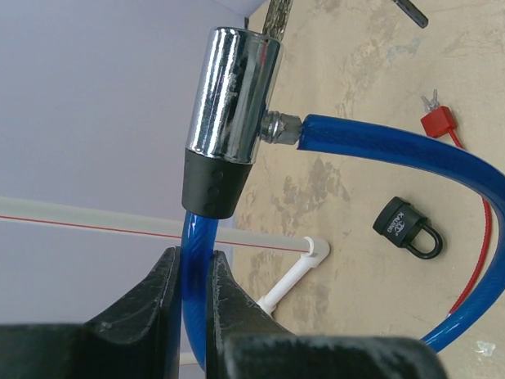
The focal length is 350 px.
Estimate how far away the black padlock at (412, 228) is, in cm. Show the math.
True span ≈ 5.1 cm
Edge pixels: (400, 247), (422, 215)
Span in pixels = √((422 - 400)² + (247 - 215)²) = 39 px
Distance from the camera = focal length · true span / span in pixels = 350 · 5.1 / 39 = 45.8 cm
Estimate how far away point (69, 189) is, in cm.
70.7
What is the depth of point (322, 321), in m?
0.583
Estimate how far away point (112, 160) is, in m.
0.761
